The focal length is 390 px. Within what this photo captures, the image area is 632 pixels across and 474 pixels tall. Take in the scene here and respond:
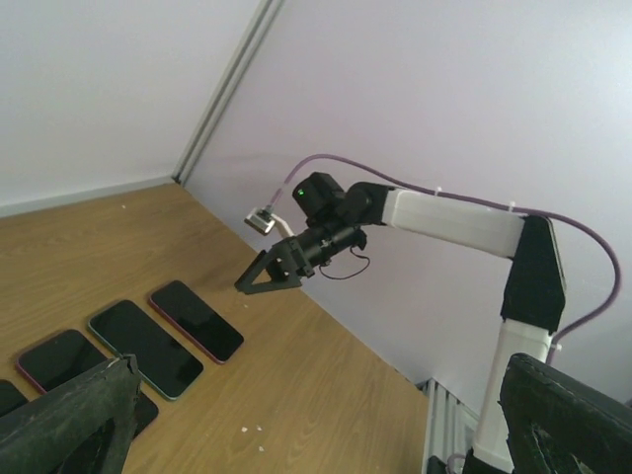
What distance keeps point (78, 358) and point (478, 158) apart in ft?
2.238

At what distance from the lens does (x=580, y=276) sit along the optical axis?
0.694m

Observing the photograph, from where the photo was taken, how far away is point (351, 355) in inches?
29.15

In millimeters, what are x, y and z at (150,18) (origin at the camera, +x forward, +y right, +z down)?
(537, -230, -312)

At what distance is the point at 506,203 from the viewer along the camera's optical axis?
703 millimetres

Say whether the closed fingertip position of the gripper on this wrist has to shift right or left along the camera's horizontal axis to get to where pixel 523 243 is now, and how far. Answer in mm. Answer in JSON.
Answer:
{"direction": "right", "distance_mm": 239}

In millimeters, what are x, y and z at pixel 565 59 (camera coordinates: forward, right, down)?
(619, 405, -293)

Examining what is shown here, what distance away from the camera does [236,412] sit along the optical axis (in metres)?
0.504

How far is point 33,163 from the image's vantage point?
0.535m

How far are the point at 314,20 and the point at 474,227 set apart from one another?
0.508 metres

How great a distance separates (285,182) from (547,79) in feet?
1.649

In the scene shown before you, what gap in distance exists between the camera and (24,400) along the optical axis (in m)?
0.368

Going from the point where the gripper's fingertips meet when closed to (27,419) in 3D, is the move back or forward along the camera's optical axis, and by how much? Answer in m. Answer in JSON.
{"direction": "back", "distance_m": 0.030}

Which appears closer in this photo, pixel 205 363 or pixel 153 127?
pixel 205 363

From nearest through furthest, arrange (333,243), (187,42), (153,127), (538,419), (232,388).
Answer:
(538,419)
(232,388)
(333,243)
(187,42)
(153,127)

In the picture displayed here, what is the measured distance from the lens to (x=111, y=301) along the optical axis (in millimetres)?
519

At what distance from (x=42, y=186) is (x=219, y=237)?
0.310m

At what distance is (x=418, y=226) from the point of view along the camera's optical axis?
52.2 centimetres

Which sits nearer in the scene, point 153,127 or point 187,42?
point 187,42

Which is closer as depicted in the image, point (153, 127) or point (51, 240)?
point (51, 240)

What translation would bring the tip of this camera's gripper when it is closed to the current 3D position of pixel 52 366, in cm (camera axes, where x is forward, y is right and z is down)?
(30.9, -27.7, 9.9)

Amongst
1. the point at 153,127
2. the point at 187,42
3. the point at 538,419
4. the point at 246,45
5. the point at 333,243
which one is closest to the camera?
the point at 538,419

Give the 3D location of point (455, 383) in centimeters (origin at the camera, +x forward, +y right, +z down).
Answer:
(82.6, 30.3, 30.6)

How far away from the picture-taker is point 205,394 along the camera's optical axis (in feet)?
1.632

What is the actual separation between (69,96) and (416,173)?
1.877 ft

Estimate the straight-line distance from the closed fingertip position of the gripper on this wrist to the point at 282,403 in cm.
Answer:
50.8

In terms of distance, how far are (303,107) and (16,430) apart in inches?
30.43
